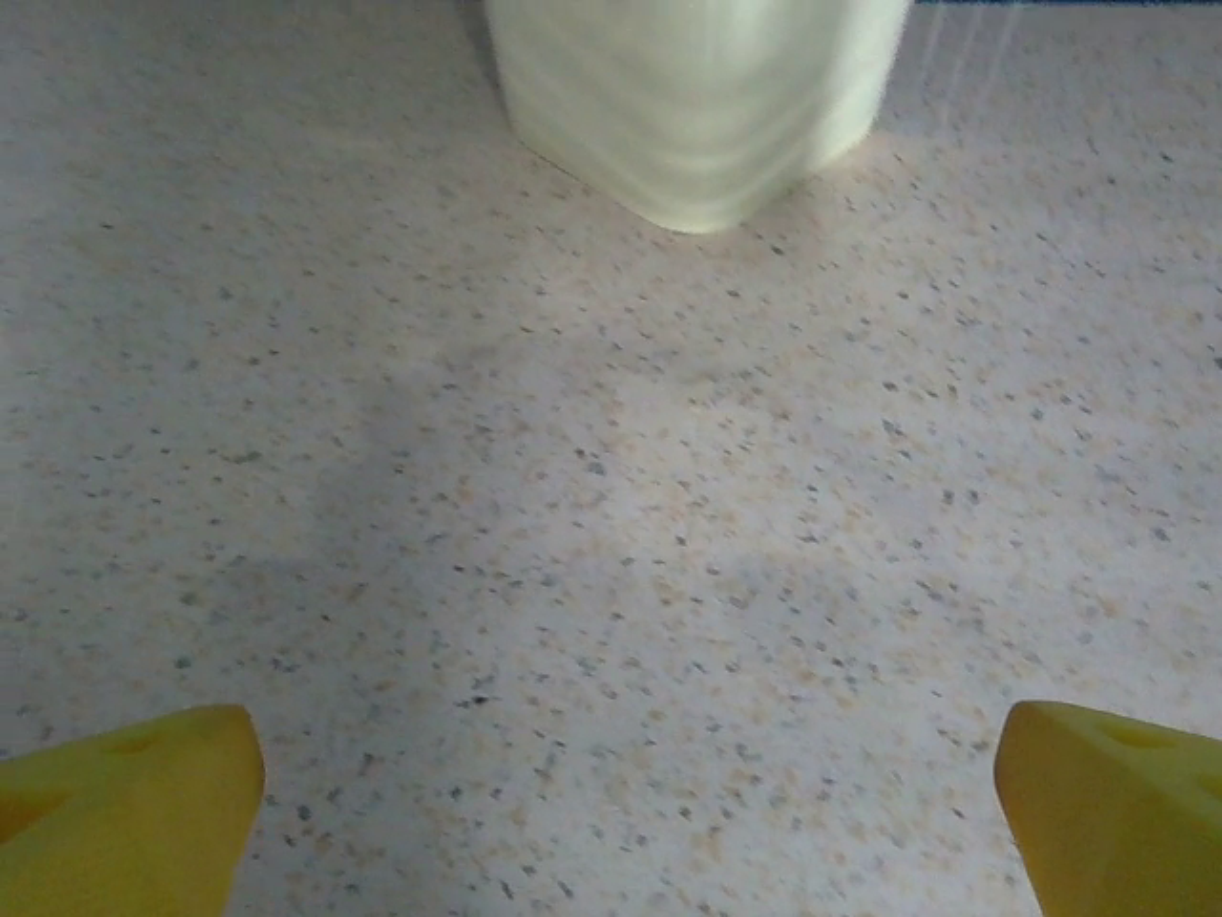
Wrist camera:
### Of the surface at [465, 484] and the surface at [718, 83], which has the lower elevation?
the surface at [465, 484]

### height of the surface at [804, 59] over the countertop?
around 52 mm

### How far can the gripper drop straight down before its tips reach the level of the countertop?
around 75 mm

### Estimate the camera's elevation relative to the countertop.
around 172 mm

